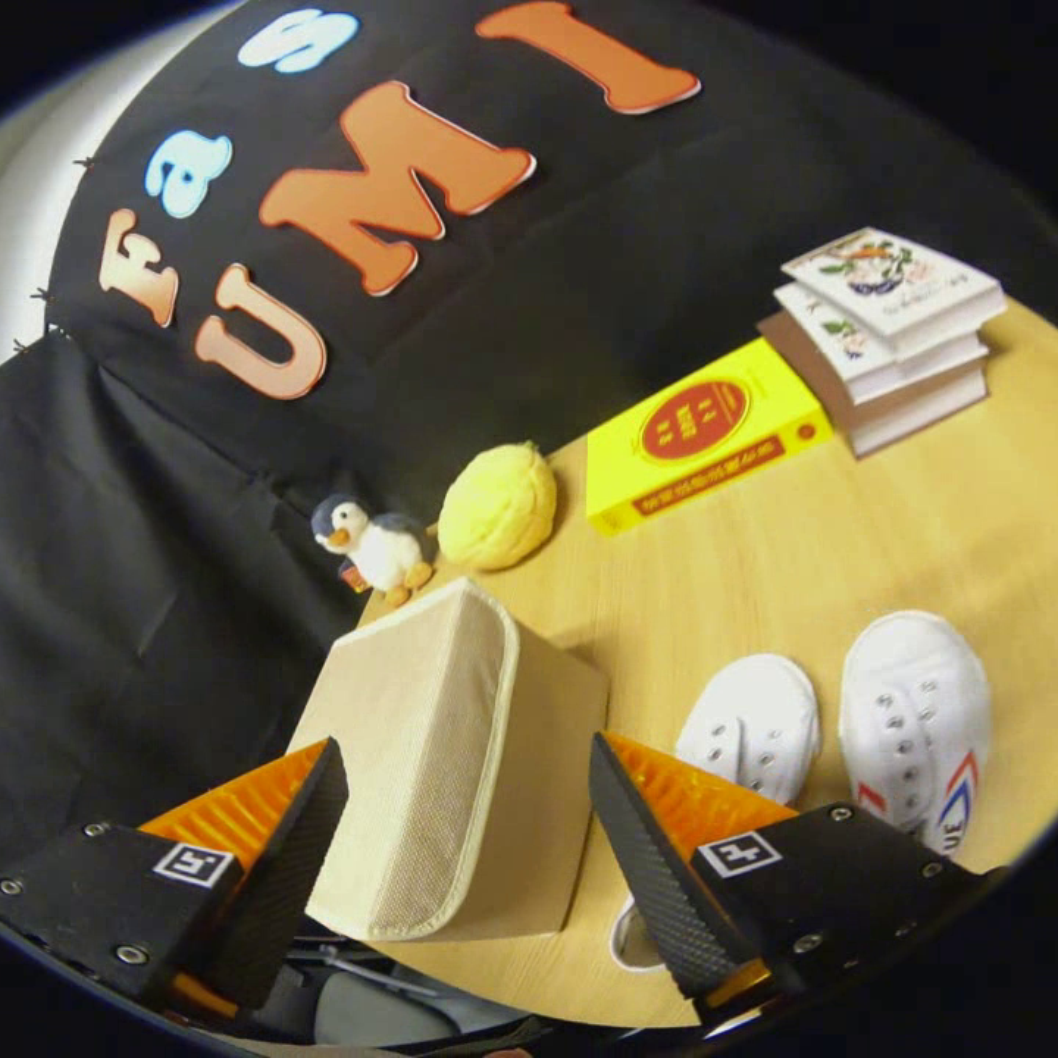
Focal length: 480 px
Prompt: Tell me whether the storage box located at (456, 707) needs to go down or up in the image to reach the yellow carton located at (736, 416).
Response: up

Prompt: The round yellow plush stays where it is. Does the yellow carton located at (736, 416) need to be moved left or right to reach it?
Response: left

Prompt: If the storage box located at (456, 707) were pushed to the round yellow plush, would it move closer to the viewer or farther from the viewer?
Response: farther

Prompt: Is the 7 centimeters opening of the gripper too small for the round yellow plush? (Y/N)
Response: Y

